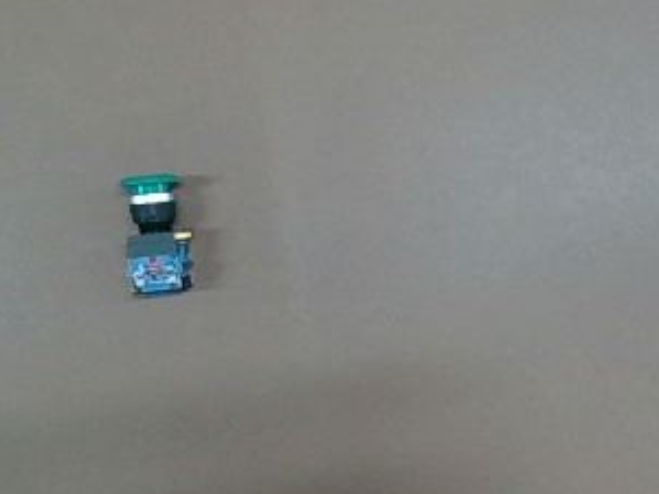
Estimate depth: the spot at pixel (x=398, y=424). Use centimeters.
58.9 centimeters
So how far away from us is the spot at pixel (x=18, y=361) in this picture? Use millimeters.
627 millimeters
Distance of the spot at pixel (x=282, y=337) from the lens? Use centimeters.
60.1 centimeters
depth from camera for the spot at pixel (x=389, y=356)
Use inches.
23.2 inches
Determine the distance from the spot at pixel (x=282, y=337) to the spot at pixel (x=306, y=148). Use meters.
0.132 meters
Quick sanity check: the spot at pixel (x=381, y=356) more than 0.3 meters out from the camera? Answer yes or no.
yes
